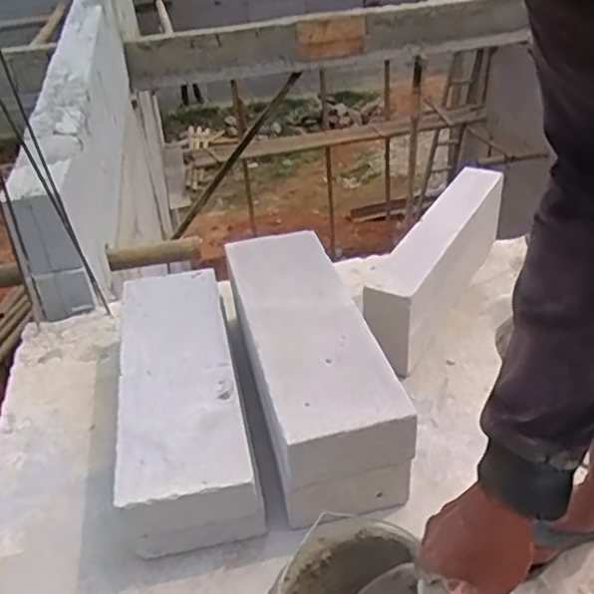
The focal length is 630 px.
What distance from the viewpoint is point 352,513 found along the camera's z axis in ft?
3.194

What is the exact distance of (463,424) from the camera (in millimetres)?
1145

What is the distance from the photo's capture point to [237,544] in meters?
0.954

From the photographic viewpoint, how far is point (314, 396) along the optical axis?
3.075 ft

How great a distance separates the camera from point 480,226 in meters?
1.478

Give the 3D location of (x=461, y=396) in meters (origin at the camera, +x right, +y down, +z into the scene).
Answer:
(0.319, 0.192, 1.214)

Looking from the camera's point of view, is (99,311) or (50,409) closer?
(50,409)

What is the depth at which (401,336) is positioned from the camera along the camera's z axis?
127.2 cm

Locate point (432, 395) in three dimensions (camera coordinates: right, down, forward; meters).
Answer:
(0.261, 0.190, 1.213)

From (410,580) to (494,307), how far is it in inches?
36.49

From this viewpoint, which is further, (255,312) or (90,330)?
(90,330)

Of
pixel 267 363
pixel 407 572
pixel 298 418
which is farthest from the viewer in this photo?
pixel 267 363

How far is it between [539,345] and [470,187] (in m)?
1.104

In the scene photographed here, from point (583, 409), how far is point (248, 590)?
651 mm

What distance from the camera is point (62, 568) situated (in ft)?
3.110

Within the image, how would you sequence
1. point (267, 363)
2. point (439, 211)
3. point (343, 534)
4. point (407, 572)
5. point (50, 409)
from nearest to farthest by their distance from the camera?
point (407, 572) → point (343, 534) → point (267, 363) → point (50, 409) → point (439, 211)

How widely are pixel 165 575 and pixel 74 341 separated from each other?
0.666 meters

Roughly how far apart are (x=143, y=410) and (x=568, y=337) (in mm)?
751

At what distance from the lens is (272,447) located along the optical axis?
1.024 meters

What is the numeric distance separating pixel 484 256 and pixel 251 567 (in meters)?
0.956

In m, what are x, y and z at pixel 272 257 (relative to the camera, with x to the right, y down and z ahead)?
(-0.050, -0.080, 1.272)

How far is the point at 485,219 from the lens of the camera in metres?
1.505

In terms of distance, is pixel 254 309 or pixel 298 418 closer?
pixel 298 418
